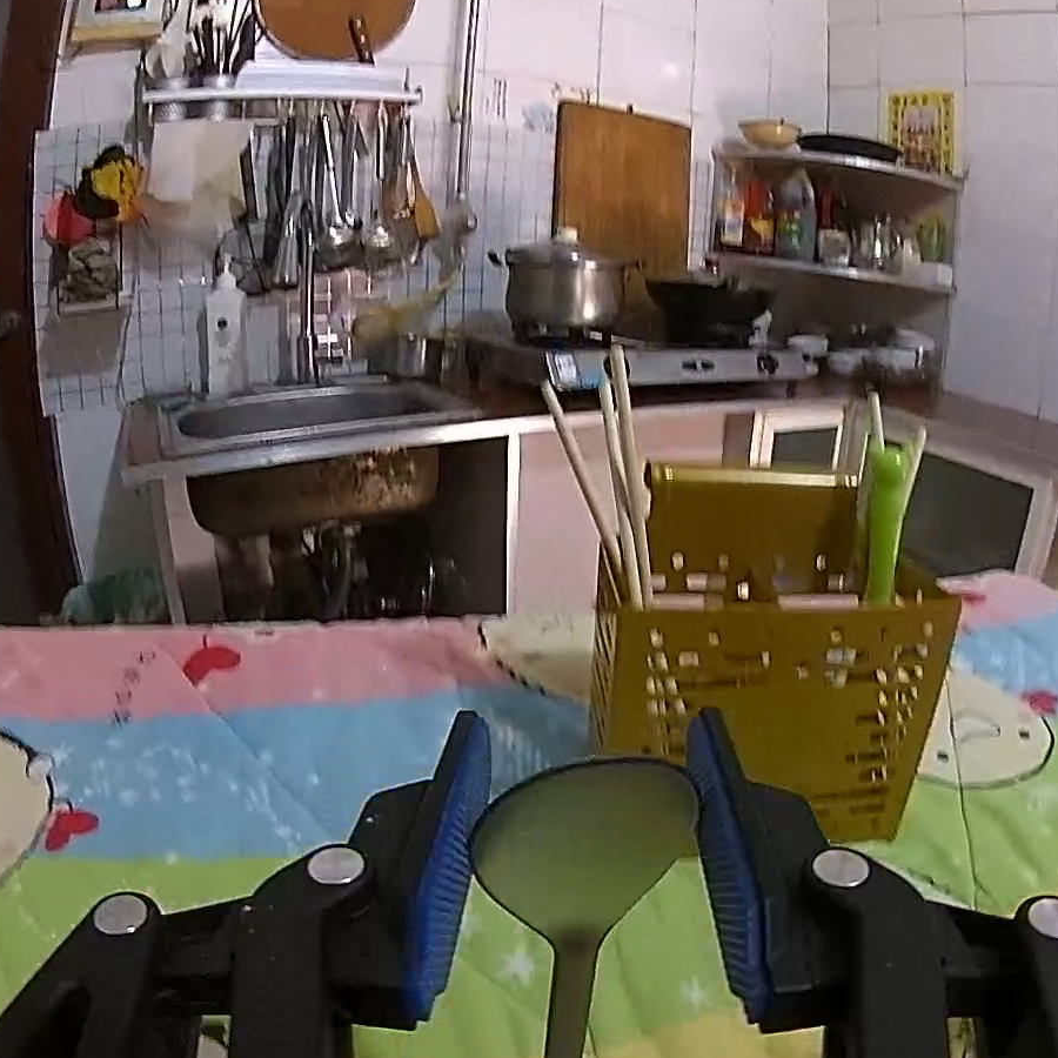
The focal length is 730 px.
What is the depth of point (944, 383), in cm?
199.3
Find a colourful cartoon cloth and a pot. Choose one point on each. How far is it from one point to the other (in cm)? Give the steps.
Colourful cartoon cloth: at (27, 730), depth: about 32.9 cm
Pot: at (562, 285), depth: about 134.6 cm
Difference in the image plane: about 68.9 cm
Depth difference = 134.6 - 32.9 = 101.7 cm
Distance = sqrt(difference in the image plane^2 + depth difference^2) = sqrt(68.9^2 + 101.7^2) = 122.8 cm
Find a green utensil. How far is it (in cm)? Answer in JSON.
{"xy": [569, 846], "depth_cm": 11.1}
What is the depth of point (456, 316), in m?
1.61
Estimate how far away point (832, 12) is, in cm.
190.9
